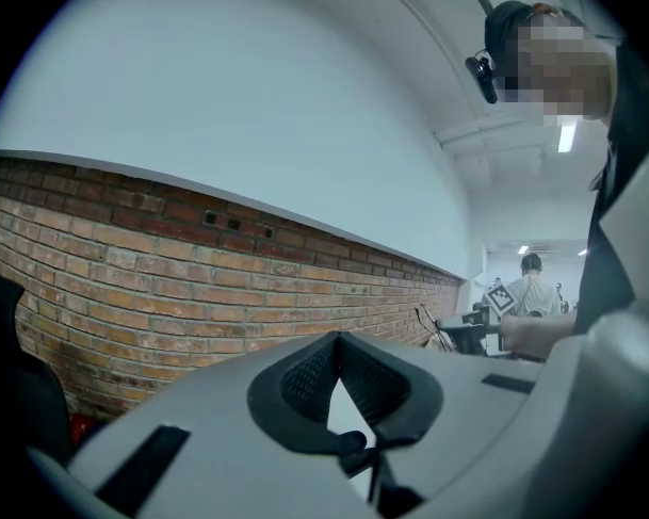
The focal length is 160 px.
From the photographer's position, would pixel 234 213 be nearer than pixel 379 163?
Yes

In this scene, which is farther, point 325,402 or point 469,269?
point 469,269

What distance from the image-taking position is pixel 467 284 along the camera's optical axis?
6.993ft

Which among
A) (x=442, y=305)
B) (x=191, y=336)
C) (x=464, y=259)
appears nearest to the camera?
(x=191, y=336)

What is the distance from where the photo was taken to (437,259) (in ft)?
3.69

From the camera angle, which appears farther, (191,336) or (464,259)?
(464,259)

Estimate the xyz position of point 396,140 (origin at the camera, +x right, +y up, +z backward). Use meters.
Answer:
(0.426, 0.714, -0.768)

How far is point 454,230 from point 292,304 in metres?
1.84

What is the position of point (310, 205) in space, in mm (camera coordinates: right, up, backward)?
(-44, 168, -480)

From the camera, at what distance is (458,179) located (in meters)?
1.77

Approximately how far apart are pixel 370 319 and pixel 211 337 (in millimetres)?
771

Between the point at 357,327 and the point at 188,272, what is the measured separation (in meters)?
0.79

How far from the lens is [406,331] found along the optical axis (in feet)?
3.75

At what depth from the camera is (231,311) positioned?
0.49 m

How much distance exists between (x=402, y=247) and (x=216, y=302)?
846 mm

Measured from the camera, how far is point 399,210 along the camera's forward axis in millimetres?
762

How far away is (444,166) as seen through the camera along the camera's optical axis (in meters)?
1.34

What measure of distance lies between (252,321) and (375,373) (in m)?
0.56

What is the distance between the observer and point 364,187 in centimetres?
61.4

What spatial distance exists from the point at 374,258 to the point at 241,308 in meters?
0.69

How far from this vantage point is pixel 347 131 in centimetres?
55.4

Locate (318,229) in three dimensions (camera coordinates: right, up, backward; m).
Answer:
(-0.027, 0.125, -0.664)

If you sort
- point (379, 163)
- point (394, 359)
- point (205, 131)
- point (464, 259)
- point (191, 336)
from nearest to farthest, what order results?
1. point (394, 359)
2. point (205, 131)
3. point (191, 336)
4. point (379, 163)
5. point (464, 259)
